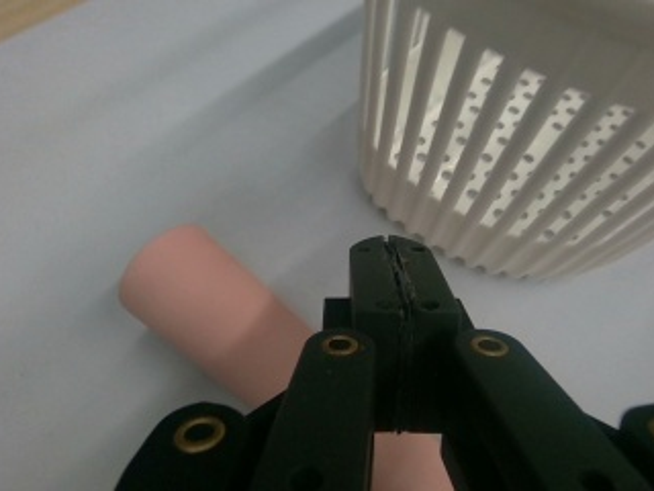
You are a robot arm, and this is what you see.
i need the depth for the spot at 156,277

11.7 cm.

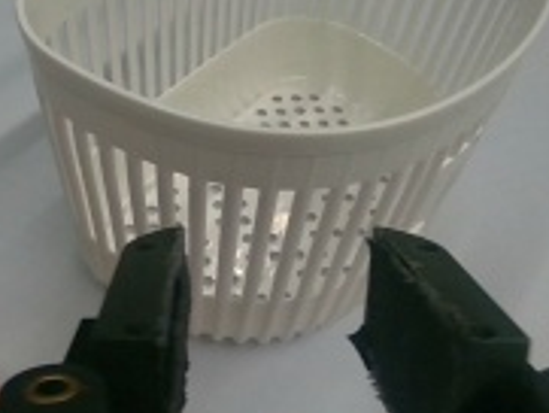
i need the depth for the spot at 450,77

24.9 cm.

